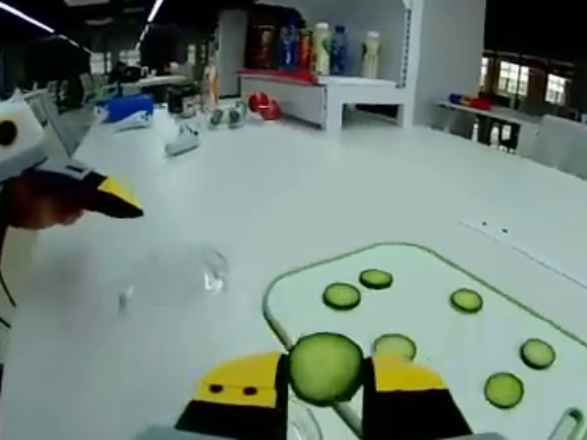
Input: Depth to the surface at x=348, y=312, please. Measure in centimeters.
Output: approx. 26.9 cm
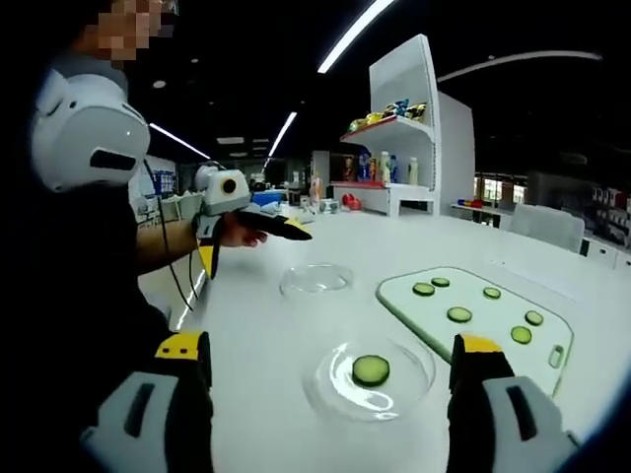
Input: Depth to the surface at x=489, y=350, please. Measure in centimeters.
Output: approx. 6.3 cm
